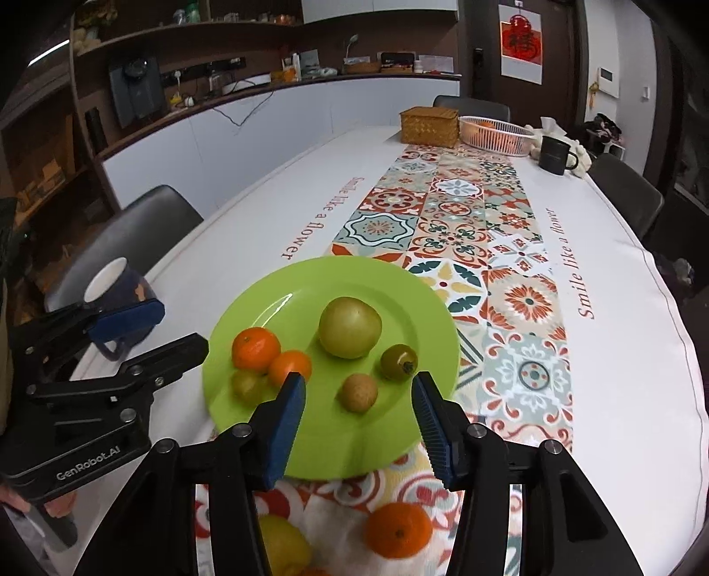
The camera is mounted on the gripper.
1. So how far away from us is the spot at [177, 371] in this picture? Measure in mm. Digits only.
110
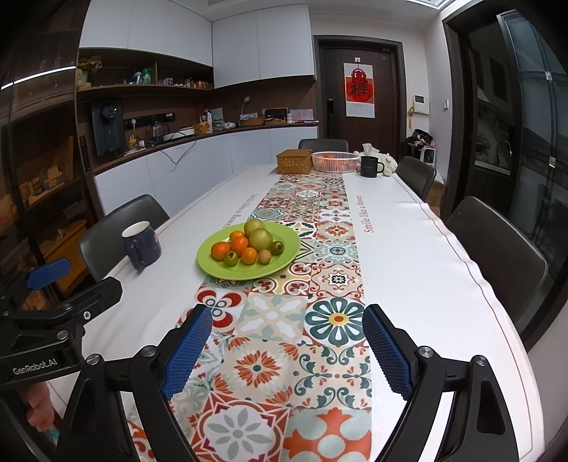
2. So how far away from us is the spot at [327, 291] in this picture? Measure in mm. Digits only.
356
